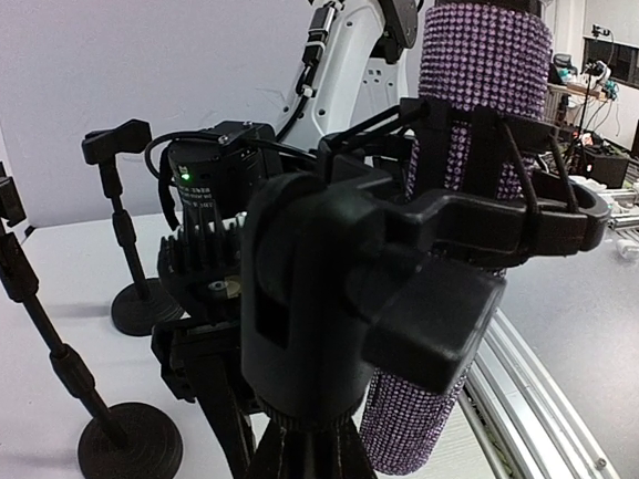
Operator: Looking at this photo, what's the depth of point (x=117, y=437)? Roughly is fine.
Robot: 28 cm from the camera.
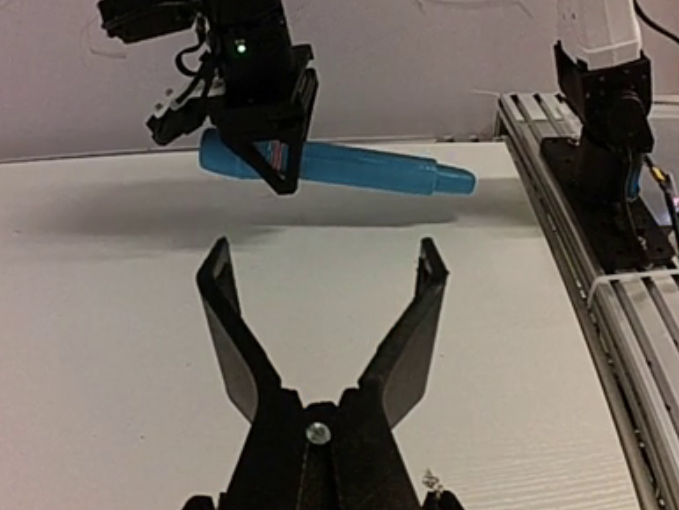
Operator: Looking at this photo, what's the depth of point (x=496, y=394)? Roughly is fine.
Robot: 39 cm from the camera.
